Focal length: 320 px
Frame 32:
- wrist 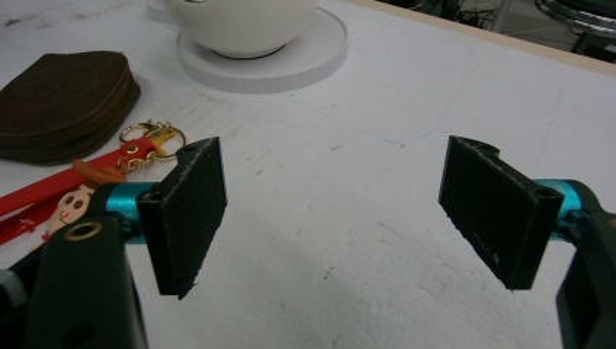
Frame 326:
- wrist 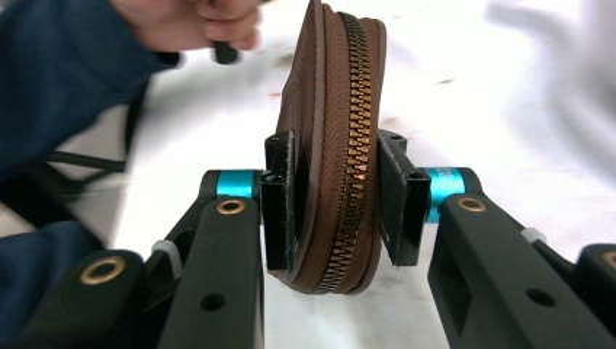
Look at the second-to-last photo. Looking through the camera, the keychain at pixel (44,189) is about 18.0 cm away.
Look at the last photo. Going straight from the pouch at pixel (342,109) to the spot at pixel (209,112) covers 23.3 cm.
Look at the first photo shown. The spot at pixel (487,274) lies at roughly 16.0 cm from the camera.
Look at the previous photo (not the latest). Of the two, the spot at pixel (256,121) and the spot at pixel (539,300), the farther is the spot at pixel (256,121).
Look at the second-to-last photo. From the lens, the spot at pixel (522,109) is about 25.0 cm away.
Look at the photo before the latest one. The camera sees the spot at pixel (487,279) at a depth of 15.8 cm.
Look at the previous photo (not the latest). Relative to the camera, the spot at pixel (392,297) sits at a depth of 15.3 cm.
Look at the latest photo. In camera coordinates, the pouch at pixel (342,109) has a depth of 9.2 cm.
